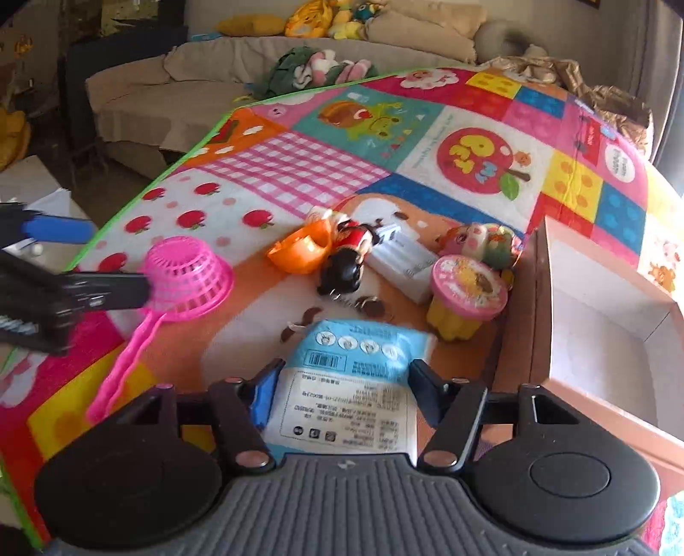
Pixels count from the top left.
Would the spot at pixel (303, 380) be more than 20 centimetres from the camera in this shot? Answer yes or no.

no

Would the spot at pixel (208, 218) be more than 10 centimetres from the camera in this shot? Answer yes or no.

yes

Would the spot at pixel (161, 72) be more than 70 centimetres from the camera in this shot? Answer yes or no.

yes

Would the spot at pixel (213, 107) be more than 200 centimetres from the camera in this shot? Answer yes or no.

no

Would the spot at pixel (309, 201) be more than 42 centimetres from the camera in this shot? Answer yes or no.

no

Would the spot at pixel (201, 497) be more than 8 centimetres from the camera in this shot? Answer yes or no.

no

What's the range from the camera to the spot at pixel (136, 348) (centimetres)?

16.7 centimetres from the camera.

